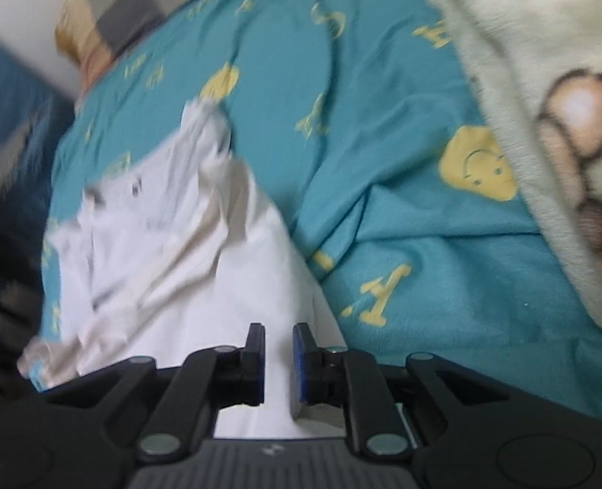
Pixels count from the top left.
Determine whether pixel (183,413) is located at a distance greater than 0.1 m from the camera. No.
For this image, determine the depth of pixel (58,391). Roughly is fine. Roughly 7 cm.
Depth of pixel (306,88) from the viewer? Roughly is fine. 39 cm from the camera.
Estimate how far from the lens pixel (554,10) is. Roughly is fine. Roughly 13 cm.
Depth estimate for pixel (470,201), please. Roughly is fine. It's 25 cm away.
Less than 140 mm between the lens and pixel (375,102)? No.
